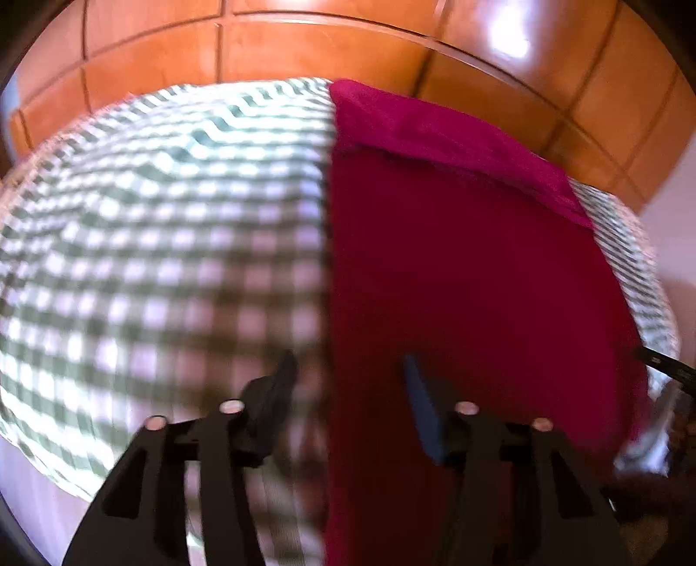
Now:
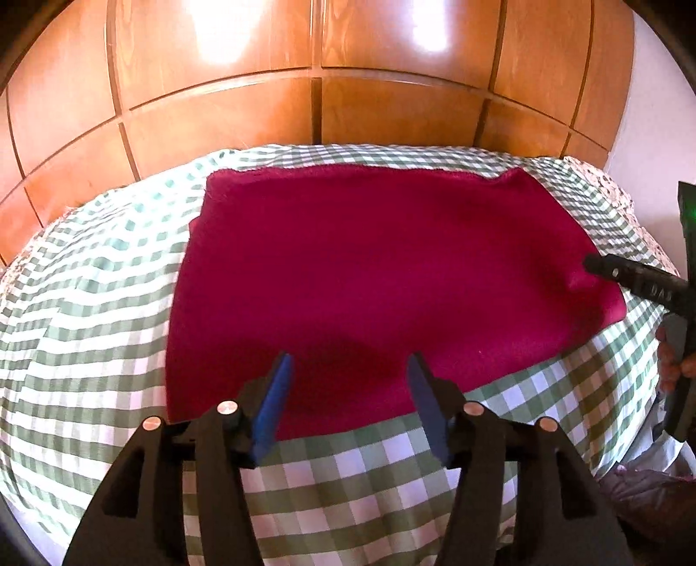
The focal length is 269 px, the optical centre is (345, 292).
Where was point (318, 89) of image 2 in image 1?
[427, 60]
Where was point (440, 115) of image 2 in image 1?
[521, 120]
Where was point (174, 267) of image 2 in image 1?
[295, 157]
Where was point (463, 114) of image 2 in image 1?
[540, 126]
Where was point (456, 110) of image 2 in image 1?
[535, 121]
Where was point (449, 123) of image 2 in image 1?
[526, 130]
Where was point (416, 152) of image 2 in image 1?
hidden
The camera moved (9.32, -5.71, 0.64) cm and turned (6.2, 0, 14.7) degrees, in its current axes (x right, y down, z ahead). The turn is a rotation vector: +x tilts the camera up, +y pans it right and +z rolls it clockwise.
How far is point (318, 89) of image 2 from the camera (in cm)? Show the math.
Match in image 1: (427, 60)
Lens distortion: too large to triangulate
Depth ≈ 38.2 cm
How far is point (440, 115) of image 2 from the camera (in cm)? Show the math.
Match in image 1: (521, 120)
Lens distortion: too large to triangulate
Depth ≈ 46.1 cm
